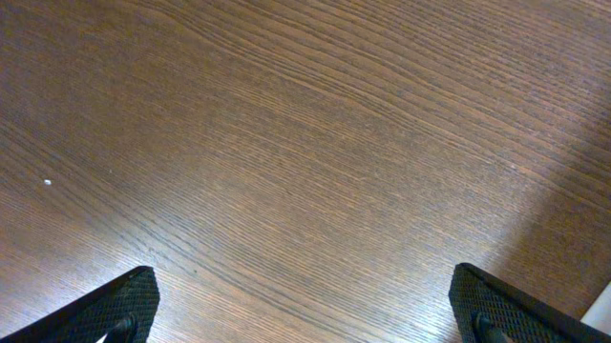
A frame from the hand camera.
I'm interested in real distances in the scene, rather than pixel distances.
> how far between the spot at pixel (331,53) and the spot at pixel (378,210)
11.2cm
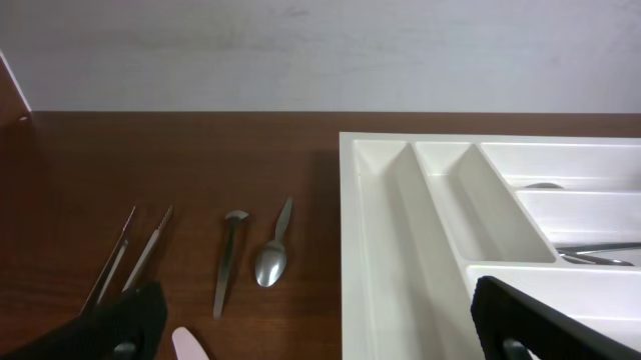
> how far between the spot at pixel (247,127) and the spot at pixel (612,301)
50.8cm
